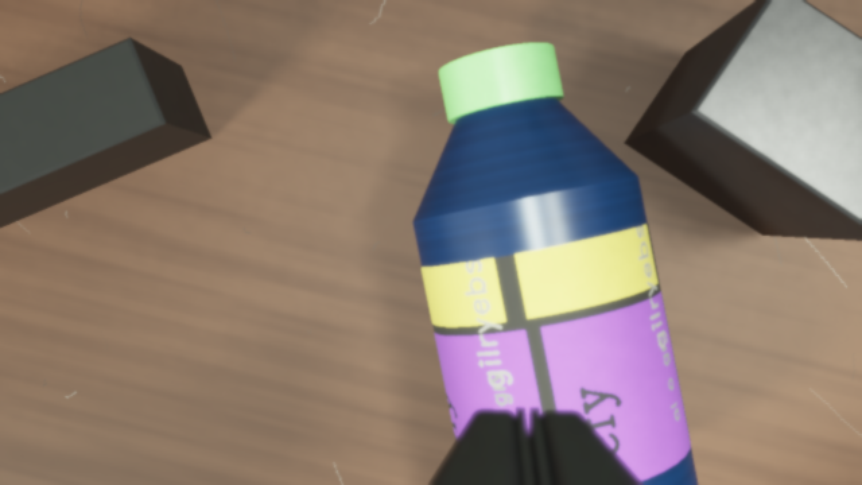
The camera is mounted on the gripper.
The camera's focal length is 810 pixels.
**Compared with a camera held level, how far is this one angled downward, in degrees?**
87

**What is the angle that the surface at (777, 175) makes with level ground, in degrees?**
89

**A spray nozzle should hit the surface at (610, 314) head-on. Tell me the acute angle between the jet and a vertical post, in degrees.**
23

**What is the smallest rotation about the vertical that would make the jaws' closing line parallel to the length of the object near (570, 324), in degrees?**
78

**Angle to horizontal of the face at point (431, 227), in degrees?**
56

